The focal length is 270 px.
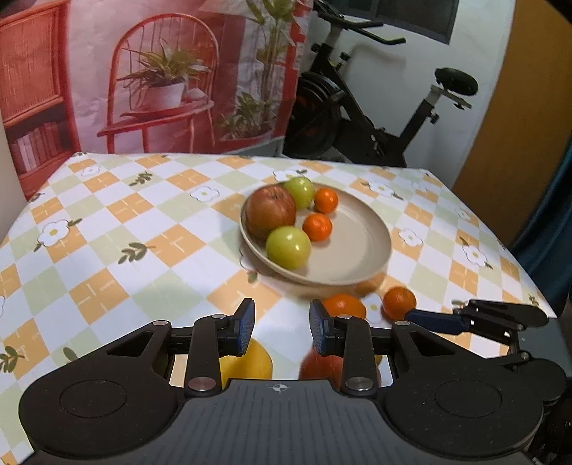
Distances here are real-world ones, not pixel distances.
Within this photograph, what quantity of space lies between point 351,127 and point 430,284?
1134 mm

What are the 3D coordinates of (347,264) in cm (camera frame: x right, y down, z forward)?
(8.1, 2.7, 31.5)

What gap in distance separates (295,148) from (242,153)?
1.299 ft

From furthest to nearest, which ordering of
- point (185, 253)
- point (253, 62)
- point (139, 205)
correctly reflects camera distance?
point (253, 62), point (139, 205), point (185, 253)

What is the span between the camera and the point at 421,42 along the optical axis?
3.152ft

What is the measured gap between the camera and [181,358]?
20.0 cm

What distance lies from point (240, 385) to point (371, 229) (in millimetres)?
334

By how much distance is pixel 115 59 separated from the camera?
50.6 cm

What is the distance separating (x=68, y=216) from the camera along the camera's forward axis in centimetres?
29.9

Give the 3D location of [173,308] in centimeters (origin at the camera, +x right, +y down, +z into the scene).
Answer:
(-10.3, 6.5, 23.9)

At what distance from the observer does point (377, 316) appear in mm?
266

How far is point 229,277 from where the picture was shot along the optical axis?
28.0cm

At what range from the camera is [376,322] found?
0.260 metres

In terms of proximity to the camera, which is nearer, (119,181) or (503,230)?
(119,181)

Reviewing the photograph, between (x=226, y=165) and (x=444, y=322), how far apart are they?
41.5cm

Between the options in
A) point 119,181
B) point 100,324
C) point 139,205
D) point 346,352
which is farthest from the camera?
point 119,181

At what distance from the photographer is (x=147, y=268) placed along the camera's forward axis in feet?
0.875

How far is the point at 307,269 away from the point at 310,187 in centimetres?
12.1

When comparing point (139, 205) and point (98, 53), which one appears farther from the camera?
point (98, 53)

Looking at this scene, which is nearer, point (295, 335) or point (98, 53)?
point (295, 335)

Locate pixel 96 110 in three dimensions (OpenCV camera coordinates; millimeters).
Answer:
(-522, -371, 559)

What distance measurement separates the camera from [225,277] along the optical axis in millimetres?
279

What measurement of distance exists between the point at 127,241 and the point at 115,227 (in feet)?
0.124
